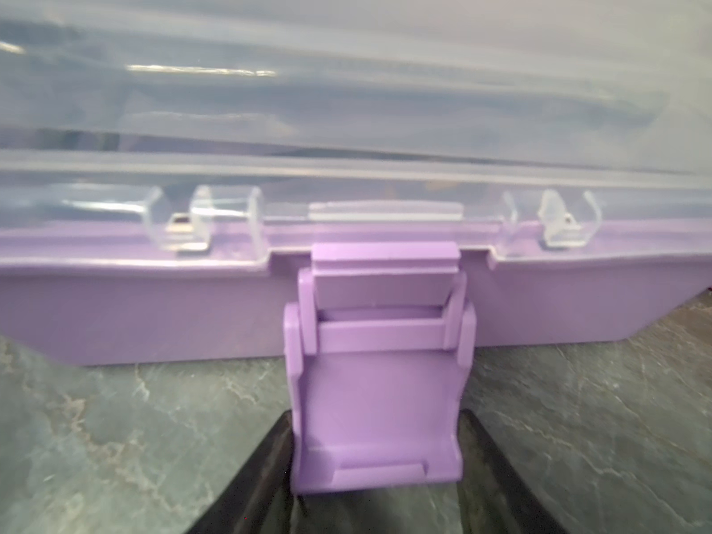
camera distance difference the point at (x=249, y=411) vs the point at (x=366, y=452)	27mm
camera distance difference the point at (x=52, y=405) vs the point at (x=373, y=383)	33mm
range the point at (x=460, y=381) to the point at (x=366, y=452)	33mm
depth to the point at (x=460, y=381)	83mm
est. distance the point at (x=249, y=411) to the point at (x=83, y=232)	76mm
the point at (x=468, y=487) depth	82mm
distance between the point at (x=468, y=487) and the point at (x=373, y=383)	38mm
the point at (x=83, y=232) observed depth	64mm
